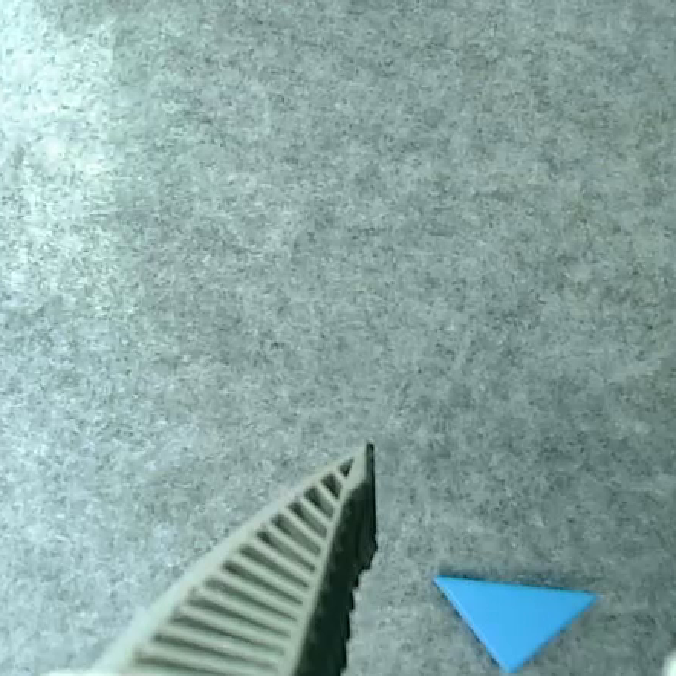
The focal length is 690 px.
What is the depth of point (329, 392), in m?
0.19
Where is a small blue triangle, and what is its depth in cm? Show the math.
Location: (511, 617)
Edges: (506, 672), (516, 585)
Apparent size = √((516 - 506)² + (672 - 585)²) = 88 px
Actual size ≈ 2.1 cm
Distance = focal length · actual size / apparent size = 690 · 2.1 / 88 = 16.5 cm
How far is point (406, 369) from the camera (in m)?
0.19
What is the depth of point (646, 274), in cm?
19.5
